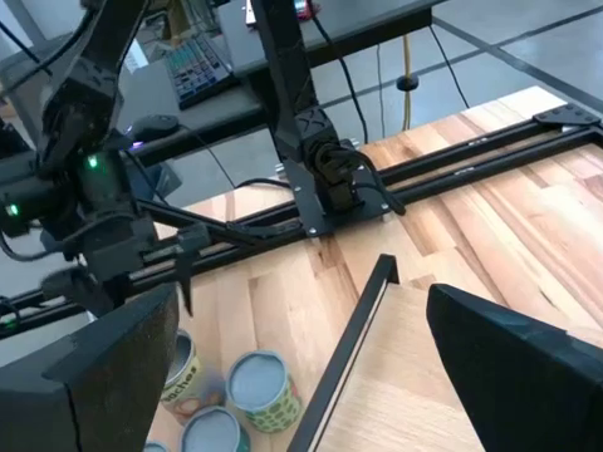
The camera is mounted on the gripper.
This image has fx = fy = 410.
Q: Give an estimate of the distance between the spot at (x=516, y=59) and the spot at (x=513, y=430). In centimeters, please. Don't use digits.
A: two hundred ninety-three centimetres
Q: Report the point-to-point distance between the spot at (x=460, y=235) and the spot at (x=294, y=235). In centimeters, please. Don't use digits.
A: twenty-two centimetres
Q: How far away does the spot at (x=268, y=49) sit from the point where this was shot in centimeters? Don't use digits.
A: forty-five centimetres
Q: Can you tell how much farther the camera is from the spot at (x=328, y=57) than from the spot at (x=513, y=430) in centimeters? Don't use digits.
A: seventy-five centimetres
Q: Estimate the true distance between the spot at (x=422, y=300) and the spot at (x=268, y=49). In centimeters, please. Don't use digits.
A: thirty-two centimetres
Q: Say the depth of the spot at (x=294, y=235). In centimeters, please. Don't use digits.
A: sixty centimetres
